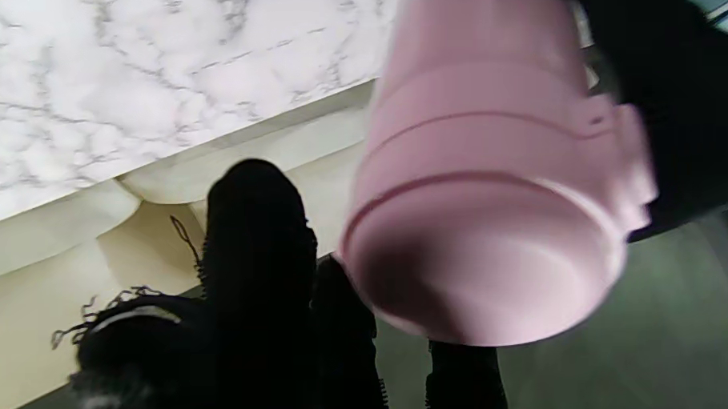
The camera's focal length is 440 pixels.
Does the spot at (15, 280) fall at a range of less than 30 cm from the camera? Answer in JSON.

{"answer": false}

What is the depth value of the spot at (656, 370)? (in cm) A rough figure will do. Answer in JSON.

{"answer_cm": 82}

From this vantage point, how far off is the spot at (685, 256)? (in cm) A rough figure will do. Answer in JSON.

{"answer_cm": 96}

